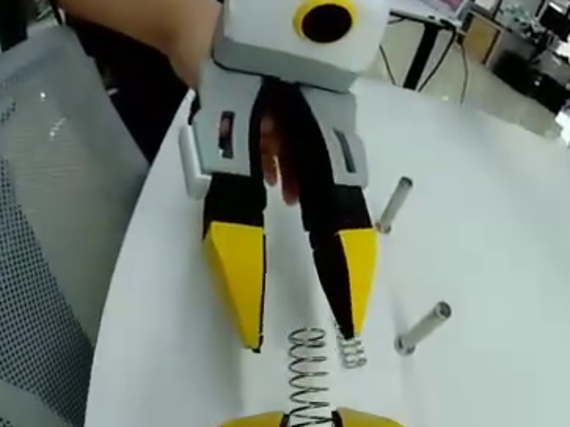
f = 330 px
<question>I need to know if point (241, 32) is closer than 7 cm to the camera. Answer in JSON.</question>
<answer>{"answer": false}</answer>
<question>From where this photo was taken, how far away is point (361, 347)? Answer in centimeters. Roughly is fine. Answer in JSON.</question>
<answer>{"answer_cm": 21}</answer>
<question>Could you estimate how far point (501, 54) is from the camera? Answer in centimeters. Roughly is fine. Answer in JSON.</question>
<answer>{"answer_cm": 355}</answer>
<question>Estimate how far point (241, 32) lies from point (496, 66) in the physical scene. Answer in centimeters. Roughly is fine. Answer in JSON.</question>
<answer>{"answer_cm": 506}</answer>
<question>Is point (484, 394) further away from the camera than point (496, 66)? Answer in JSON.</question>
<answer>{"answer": false}</answer>
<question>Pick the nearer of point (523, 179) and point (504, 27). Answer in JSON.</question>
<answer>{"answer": "point (523, 179)"}</answer>
